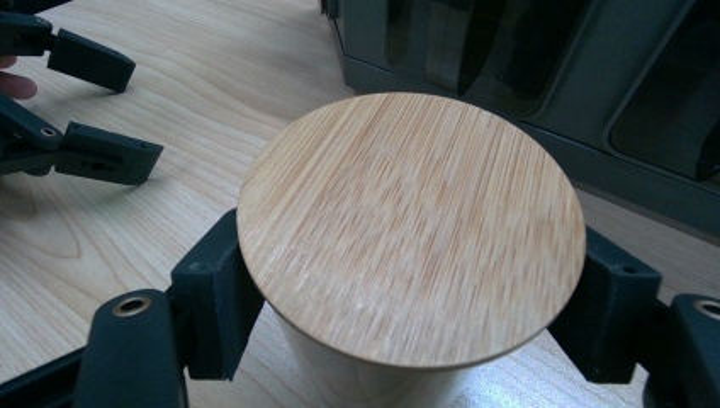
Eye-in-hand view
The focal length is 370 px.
Let's figure out how wide the flat bamboo lid is. Measure in meters. Number only.
0.057

Where along the depth axis is the flat bamboo lid, counting from the camera in meters? Number only.
0.061

